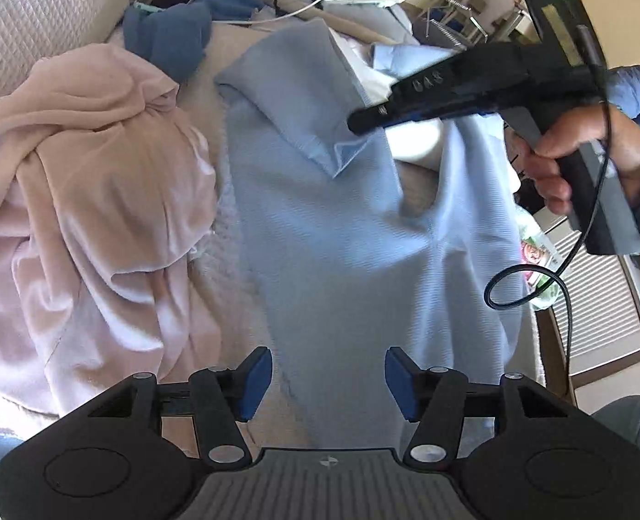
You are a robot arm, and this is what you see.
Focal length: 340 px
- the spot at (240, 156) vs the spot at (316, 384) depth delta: 5.0 cm
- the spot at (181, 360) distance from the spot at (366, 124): 19.2 cm
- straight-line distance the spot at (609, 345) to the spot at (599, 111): 73.7 cm
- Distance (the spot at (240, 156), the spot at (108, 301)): 19.3 cm
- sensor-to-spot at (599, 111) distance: 12.1 cm
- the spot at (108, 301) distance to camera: 13.1 cm
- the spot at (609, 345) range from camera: 56.7 cm
